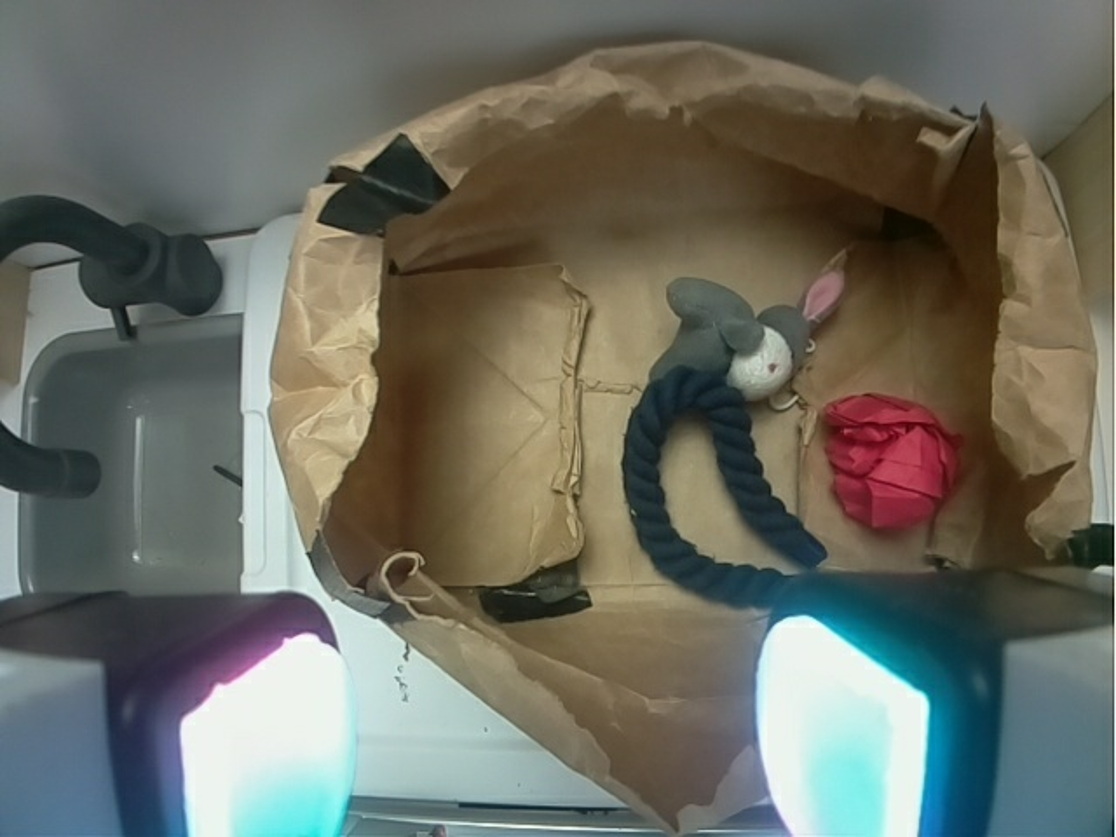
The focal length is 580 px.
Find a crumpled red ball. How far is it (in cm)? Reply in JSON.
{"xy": [891, 462], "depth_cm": 21.1}
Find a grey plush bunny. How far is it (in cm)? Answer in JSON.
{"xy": [741, 333], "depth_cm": 22.4}
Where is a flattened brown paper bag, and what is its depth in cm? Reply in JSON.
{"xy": [471, 419], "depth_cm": 27.7}
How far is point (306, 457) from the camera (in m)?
0.162
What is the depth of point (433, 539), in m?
0.272
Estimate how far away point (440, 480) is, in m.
0.275
